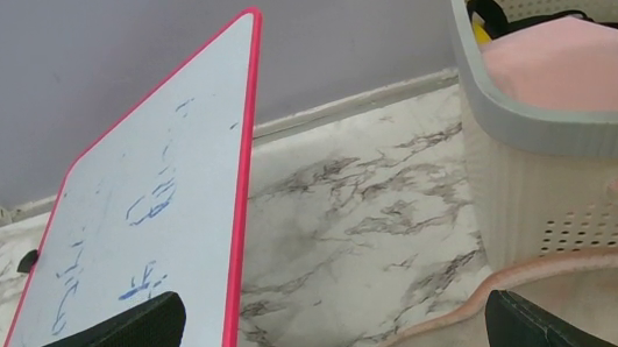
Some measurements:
Q1. is the claw on the right of the pink garment at x=559, y=58?
(A) No
(B) Yes
A1. (A)

Q2. Can you say whether the bra at x=489, y=14 must move left to come in line with the gripper, which is not moving?
(A) Yes
(B) No
A2. (A)

Q3. Does forward motion of 550 mm put the gripper's fingertips on the near side of the point level with the pink garment at x=559, y=58?
(A) No
(B) Yes
A3. (A)

